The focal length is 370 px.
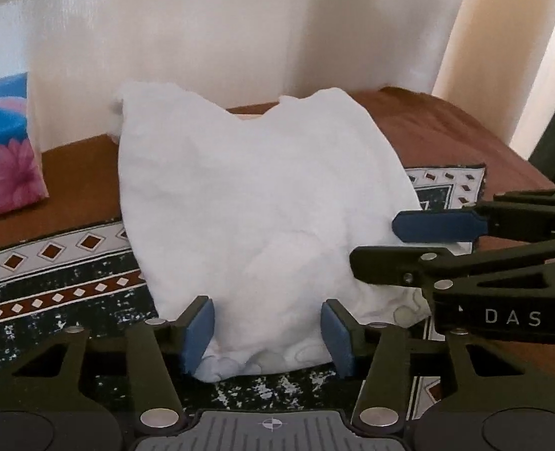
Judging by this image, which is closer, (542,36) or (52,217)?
(52,217)

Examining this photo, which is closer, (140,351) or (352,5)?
(140,351)

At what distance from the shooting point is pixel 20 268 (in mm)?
175

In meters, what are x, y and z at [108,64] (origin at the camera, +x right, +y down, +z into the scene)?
(-0.137, -0.131, 0.263)

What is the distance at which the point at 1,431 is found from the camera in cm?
4.4

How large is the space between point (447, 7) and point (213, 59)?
30.3 cm

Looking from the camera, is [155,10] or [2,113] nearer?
[2,113]

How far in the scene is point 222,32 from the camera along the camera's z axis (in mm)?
294

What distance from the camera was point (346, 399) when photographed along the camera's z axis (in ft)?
0.490

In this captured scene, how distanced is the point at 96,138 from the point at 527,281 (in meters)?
0.303

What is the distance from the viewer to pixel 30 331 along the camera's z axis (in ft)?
0.494

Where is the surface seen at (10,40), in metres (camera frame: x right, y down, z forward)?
(-0.194, -0.135, 0.196)

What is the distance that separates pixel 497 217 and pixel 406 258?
0.056 m

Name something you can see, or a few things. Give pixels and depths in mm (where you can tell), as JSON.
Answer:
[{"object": "patterned mat", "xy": [4, 304], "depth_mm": 156}, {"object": "white garment", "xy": [254, 205]}, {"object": "brown table", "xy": [454, 129], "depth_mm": 397}]

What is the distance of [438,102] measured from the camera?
44.5cm

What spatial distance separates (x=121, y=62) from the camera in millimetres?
268

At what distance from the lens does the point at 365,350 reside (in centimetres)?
9.4

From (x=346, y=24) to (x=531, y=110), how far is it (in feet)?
0.965
